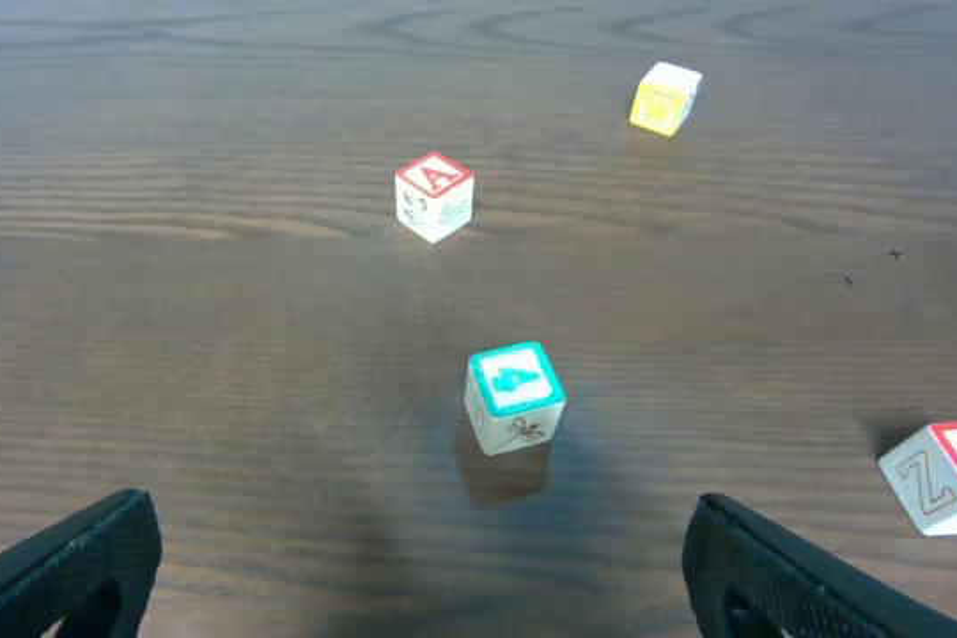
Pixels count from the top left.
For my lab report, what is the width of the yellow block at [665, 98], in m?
0.035 m wide.

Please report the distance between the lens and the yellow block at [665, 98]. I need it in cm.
The yellow block at [665, 98] sits about 35.3 cm away.

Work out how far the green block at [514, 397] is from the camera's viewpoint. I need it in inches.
Looks like 8.3 in.

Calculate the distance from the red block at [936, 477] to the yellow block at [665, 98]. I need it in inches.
Around 9.7 in.

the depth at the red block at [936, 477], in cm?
Its depth is about 19.9 cm.

